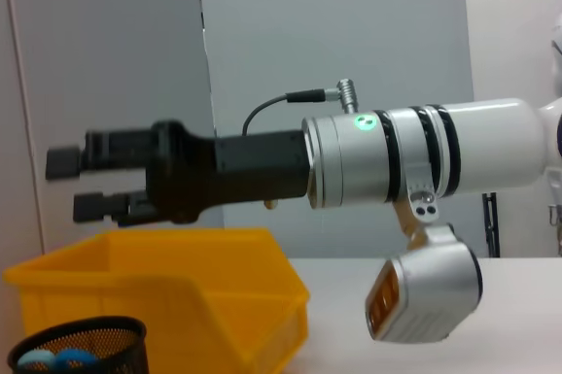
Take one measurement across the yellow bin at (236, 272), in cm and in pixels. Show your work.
Real size ≈ 24.1 cm
Edges: (21, 301), (306, 301)
Size in pixels = 306 - 21 = 285 px
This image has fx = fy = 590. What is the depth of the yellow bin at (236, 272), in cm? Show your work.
Depth = focal length * real size / size in pixels = 590 * 24.1 / 285 = 49.9 cm
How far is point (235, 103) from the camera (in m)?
0.94
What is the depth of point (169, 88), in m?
0.82
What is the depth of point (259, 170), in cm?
37.5
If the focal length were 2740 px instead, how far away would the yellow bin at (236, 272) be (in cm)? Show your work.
Depth = focal length * real size / size in pixels = 2740 * 24.1 / 285 = 231.7 cm
